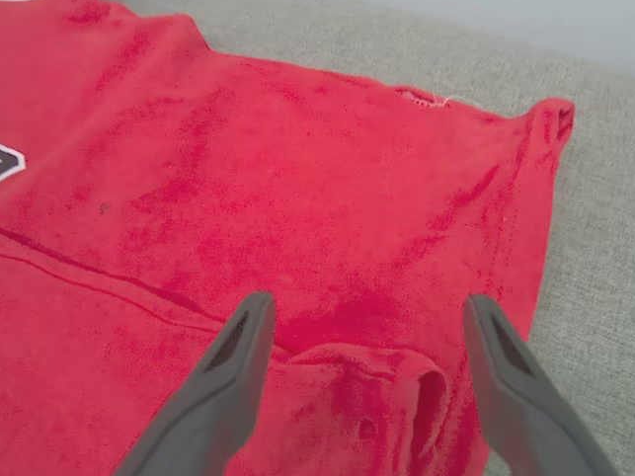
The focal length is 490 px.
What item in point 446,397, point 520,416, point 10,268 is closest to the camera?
point 520,416

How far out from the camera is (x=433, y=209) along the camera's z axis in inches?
7.35

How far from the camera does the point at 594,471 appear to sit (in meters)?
0.066

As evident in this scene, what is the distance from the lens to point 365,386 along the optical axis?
15.0 cm

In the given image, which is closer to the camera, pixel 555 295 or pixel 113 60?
pixel 555 295

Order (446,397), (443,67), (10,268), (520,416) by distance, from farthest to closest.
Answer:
(443,67) > (10,268) > (446,397) > (520,416)

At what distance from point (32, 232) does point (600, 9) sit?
379mm

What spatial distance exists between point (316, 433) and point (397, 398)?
0.027 meters

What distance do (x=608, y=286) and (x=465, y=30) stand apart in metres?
0.163

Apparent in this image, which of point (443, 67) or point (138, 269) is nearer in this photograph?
point (138, 269)

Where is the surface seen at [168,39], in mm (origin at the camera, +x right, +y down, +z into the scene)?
(-68, -90, 225)

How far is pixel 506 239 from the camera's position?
17.4cm

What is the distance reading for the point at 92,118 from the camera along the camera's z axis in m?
0.214

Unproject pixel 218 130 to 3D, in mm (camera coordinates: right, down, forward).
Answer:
(-42, -46, 214)

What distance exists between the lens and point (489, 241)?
0.585ft

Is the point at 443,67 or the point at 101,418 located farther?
the point at 443,67

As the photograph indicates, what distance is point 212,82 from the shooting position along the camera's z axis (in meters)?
0.225

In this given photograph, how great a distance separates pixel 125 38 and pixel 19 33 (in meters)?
0.068

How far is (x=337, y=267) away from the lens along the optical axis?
0.181 meters

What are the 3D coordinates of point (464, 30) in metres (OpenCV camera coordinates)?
(0.082, -0.115, 0.261)

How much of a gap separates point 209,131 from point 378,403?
13.3cm

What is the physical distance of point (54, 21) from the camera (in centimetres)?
25.0

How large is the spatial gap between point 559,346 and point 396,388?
0.210 feet
